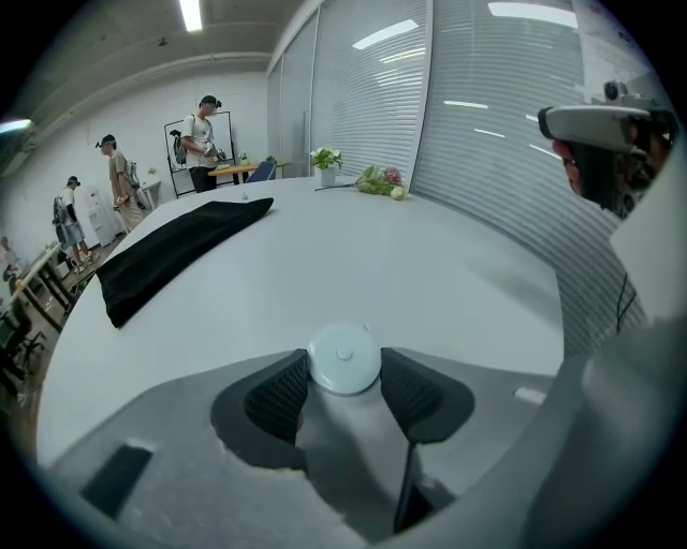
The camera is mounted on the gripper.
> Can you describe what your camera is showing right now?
A gripper holds a round, pale lid-like object over a white table with a black cloth and some flowers on it, while people wearing caps stand in the room behind.
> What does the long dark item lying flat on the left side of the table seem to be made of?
It seems to be made of fabric.
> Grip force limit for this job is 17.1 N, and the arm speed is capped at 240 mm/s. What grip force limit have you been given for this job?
The grip force limit is 17.1 N.
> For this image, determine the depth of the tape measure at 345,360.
111 millimeters
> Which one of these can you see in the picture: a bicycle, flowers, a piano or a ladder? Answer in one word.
Flowers
